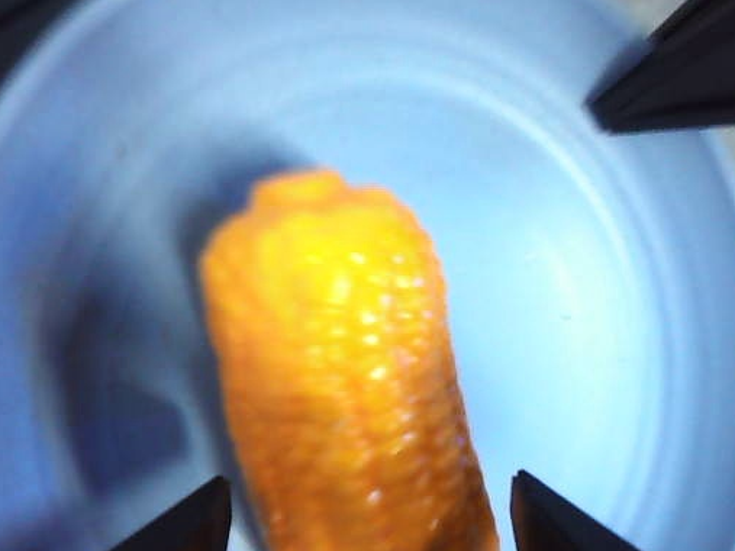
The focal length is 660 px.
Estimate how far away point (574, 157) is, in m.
0.199
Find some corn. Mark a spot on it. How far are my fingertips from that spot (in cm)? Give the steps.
Where the fingertips would meet: at (378, 492), depth ≈ 12.3 cm
Corn: at (350, 450), depth ≈ 12.8 cm
Forward = object depth − fingertip depth = 12.8 − 12.3 = 0.5 cm
Right of the fingertips ≈ -0.6 cm
Down from the fingertips ≈ -0.7 cm
Total distance = √(forward² + right² + down²) = √(0.5² + (-0.6)² + (-0.7)²) = 1.0 cm
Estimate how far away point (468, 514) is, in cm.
13.5
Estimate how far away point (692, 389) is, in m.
0.255
